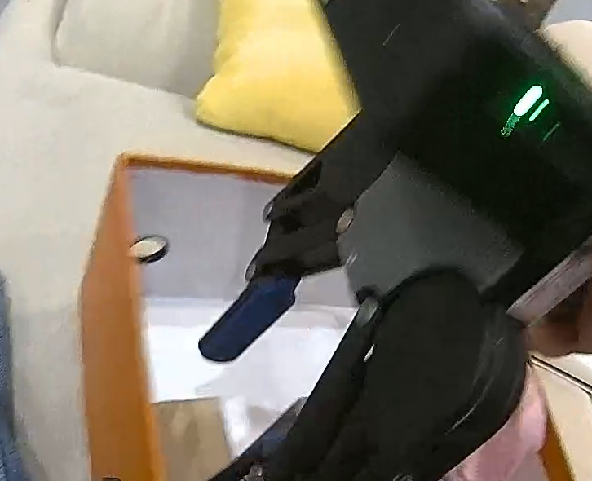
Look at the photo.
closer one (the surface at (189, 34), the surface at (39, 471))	the surface at (39, 471)
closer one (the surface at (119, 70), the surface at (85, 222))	the surface at (85, 222)
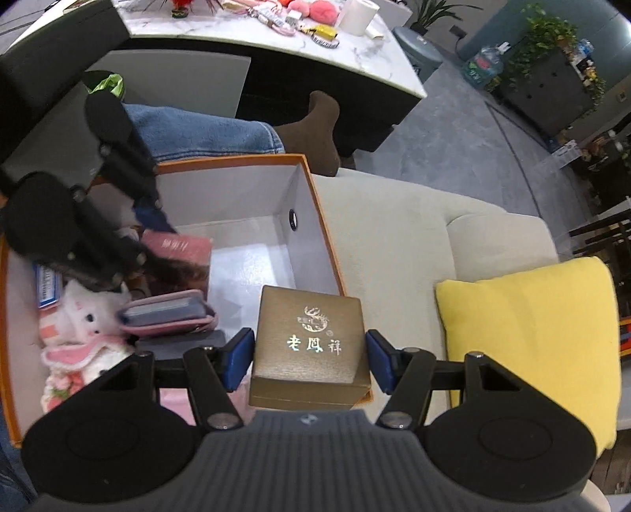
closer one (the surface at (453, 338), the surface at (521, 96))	the surface at (453, 338)
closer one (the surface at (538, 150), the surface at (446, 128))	the surface at (446, 128)
